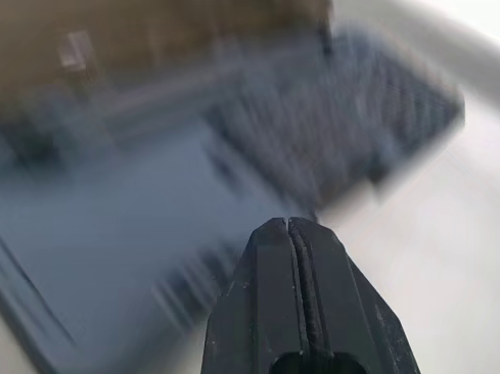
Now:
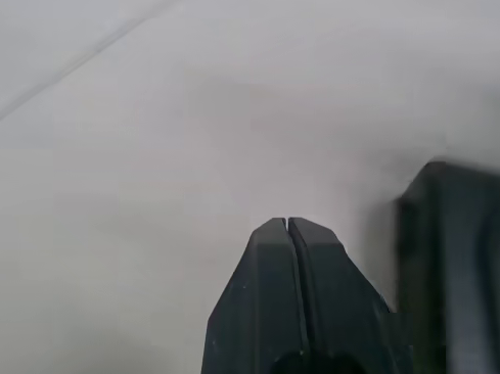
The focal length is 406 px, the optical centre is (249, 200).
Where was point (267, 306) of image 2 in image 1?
on the gripper
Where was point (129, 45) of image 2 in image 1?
out of view
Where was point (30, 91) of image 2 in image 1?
out of view
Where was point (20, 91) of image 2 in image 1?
out of view
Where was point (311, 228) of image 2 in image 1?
on the gripper
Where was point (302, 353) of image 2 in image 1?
on the gripper
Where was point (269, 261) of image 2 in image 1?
on the gripper
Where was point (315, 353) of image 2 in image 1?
on the gripper
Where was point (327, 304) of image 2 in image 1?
on the gripper
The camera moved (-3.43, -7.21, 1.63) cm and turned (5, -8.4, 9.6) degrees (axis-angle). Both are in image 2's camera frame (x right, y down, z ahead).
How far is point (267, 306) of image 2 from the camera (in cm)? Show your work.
Same point in image 1: it moves with the camera, so can't triangulate
Estimated depth ≈ 6.2 cm
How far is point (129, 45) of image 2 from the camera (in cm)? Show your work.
Same point in image 1: out of view, so can't triangulate
Estimated depth ≈ 24.6 cm
